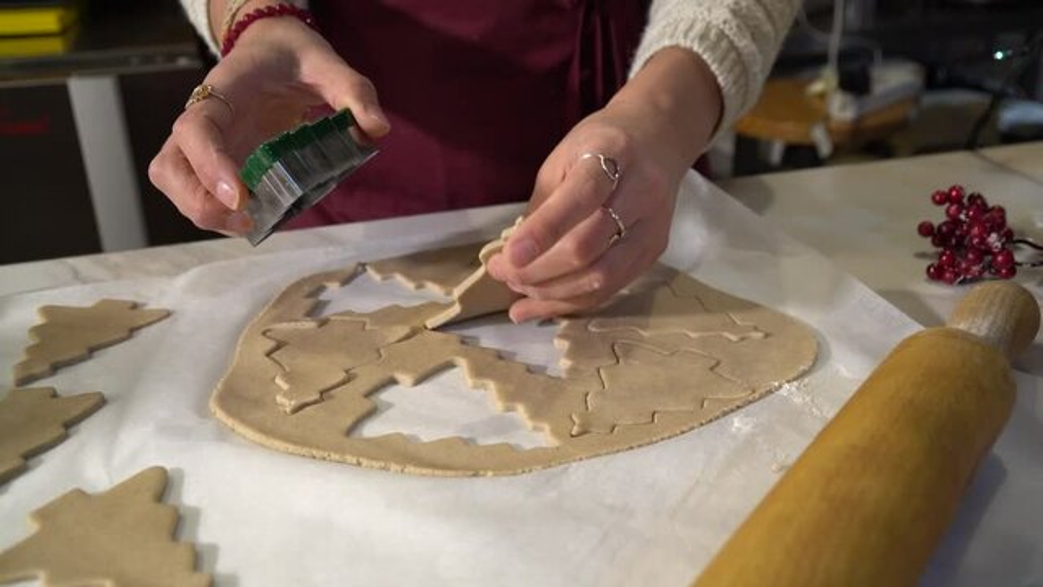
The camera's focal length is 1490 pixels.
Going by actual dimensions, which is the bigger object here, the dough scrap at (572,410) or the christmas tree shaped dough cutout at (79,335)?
The dough scrap.
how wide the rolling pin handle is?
1.2 inches.
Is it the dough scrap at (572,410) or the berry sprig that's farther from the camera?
The berry sprig.
